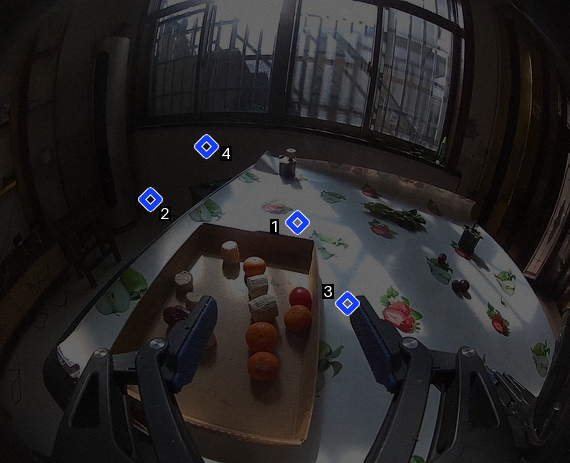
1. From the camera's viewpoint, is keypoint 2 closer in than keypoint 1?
no
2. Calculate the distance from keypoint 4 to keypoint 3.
The vector from keypoint 4 to keypoint 3 has a length of 1.494 meters.
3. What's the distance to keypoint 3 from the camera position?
The camera's distance to keypoint 3 comes out to 0.297 meters.
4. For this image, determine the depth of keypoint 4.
The depth at keypoint 4 is 1.408 meters.
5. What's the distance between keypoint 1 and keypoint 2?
The distance of keypoint 1 from keypoint 2 is about 1.824 meters.
